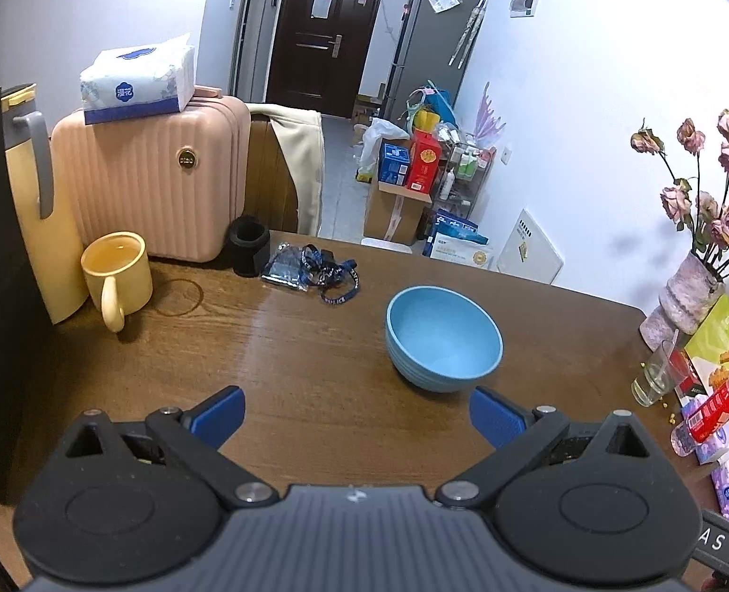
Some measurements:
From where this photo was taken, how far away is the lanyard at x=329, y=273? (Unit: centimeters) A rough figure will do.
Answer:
approx. 54 centimeters
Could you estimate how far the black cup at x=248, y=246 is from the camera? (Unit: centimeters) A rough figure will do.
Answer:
approx. 47 centimeters
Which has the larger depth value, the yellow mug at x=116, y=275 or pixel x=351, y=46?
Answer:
pixel x=351, y=46
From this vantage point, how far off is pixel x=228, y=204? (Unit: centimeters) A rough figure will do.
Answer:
approx. 47 centimeters
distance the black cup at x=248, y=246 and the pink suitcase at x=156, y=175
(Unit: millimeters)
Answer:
approx. 167 millimeters
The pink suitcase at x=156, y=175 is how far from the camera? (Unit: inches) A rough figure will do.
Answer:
approx. 15 inches
